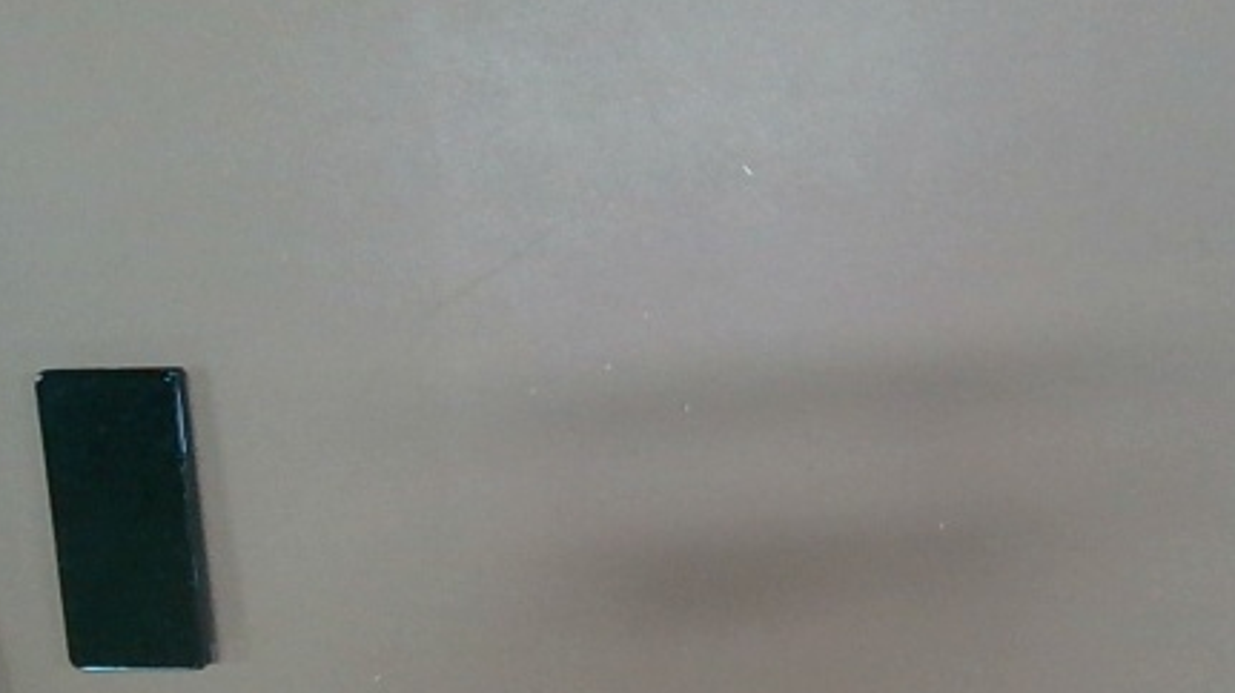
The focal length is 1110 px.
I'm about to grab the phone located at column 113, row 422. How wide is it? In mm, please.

About 76 mm

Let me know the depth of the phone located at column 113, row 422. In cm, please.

About 55.0 cm

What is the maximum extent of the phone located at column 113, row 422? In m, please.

About 0.158 m

